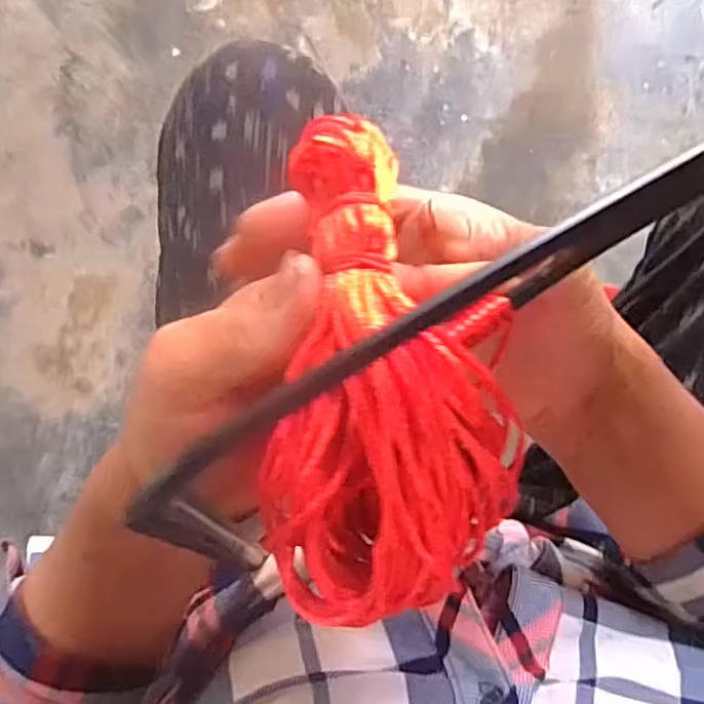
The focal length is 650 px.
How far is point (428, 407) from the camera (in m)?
0.173
